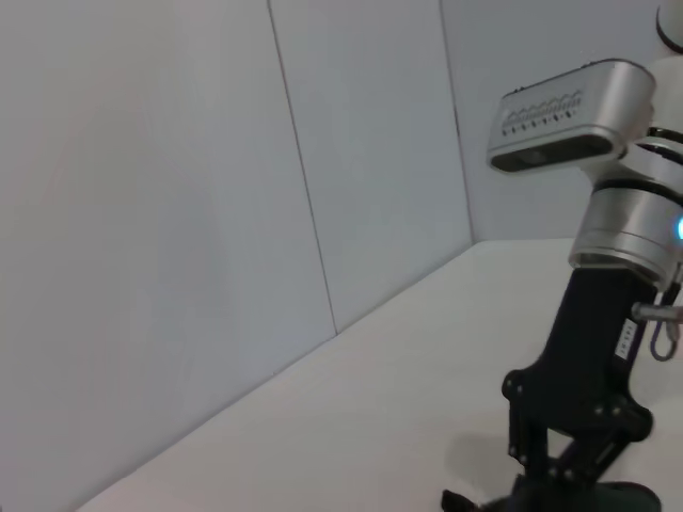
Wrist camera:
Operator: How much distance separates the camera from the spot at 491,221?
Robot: 104.8 centimeters
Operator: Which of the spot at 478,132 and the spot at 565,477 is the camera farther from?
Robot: the spot at 478,132
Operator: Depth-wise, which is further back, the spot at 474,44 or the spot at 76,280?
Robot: the spot at 474,44
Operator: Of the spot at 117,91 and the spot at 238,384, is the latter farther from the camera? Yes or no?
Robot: yes
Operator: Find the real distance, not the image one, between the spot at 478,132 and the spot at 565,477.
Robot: 73.6 centimeters
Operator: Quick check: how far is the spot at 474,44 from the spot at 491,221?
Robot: 27.3 centimeters
